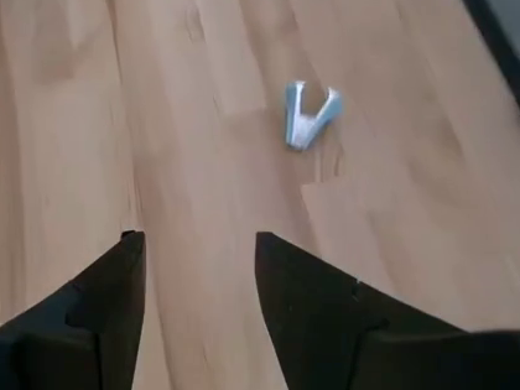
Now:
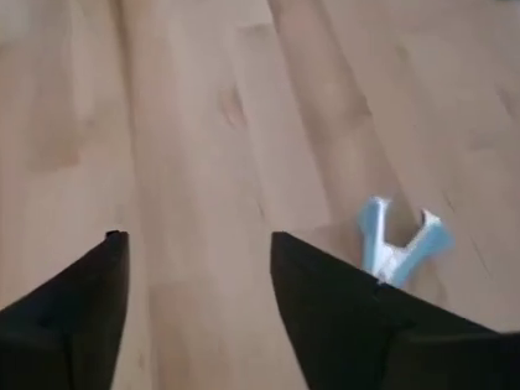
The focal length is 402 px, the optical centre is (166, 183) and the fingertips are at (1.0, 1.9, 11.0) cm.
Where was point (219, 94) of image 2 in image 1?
[183, 16]
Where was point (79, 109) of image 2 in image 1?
[73, 36]
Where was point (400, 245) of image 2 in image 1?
[311, 114]
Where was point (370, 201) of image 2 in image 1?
[292, 85]
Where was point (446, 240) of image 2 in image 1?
[343, 108]
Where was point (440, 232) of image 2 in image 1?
[338, 102]
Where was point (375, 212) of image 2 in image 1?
[295, 92]
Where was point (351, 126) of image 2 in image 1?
[282, 33]
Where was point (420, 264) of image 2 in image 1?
[324, 126]
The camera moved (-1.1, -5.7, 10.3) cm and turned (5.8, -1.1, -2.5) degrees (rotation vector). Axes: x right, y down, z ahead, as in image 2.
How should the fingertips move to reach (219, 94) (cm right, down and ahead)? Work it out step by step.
Match in image 1: (183, 16)
Lens distortion: small
With the camera's turn undone = (183, 16) rotated by (-5.8, 1.1, 2.5) degrees = (196, 63)
Disparity in y = 63 − 94 = -31 px
Pixels from centre = 63 − 183 = -120 px
Depth = (focal length × move down − pixels from centre × move ahead) / disparity = (402 × (-5.7) − (-120) × 10.3) / (-31) = (-2291.4 − (-1236)) / (-31) = -1055.4 / (-31) = 34.0 cm
Right of the camera = (x − centre x) × depth / focal length = (219 − 166) × 34.0 / 402 = 4.5 cm
Down from the camera = (y − centre y) × depth / focal length = (94 − 183) × 34.0 / 402 = -7.5 cm
From the fingertips = (right, down, depth) − fingertips = (4.5, -7.5, 34.0) − (1.0, 1.9, 11.0) = (3.5, -9.4, 23.0) cm
Would closing now pinch that exact spot? no
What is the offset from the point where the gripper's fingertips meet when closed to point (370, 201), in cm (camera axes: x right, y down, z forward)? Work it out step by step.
Match in image 1: (292, 85)
Lens distortion: small
With the camera's turn undone = (292, 85) rotated by (-5.8, 1.1, 2.5) degrees = (301, 132)
Disparity in x = 301 − 370 = -69 px
Pixels from centre = 301 − 166 = 135 px
Depth = (focal length × move right − pixels from centre × move ahead) / disparity = (402 × (-1.1) − 135 × 10.3) / (-69) = (-442.2 − 1390.5) / (-69) = -1832.7 / (-69) = 26.6 cm
Right of the camera ≈ 13.7 cm
Down from the camera ≈ 1.2 cm
From the fingertips = (right, down, depth) − fingertips = (13.7, 1.2, 26.6) − (1.0, 1.9, 11.0) = (12.7, -0.7, 15.6) cm
Would closing now pinch that exact spot? no
